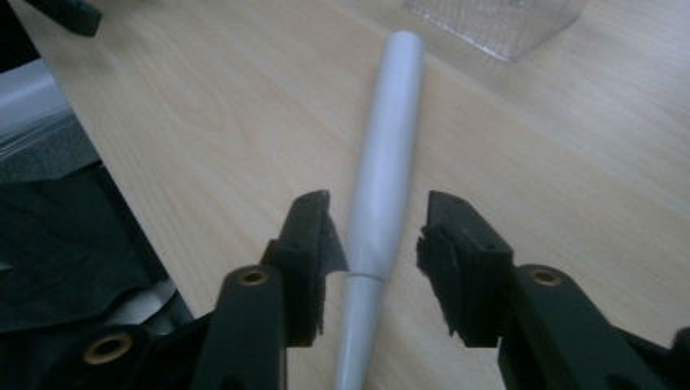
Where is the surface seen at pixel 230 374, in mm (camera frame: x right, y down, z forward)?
(-15, 24, 48)

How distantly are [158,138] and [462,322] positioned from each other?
0.198 meters

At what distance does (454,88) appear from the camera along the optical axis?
214 mm

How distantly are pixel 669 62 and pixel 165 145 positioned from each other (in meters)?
0.307

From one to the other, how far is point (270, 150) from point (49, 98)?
144.3cm

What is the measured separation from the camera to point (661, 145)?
0.601ft

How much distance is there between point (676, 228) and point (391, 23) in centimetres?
20.4

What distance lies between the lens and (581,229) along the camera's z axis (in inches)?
6.34

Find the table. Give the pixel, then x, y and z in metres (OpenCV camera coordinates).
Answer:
(202, 122), at (-0.085, -0.043, 0.213)

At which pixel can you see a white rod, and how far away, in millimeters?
(388,171), 168 millimeters

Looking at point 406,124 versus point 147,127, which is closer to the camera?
point 406,124

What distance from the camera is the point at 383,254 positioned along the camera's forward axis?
15.3cm

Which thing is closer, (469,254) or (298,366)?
(469,254)

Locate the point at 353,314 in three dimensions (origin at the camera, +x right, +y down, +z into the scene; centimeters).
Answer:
(0.4, 4.8, 14.0)

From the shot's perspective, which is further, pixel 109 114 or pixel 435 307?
pixel 109 114

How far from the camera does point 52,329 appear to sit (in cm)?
21.4

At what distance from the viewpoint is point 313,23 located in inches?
10.21

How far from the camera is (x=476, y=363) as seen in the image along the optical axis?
135 millimetres

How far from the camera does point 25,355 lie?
20.3 cm
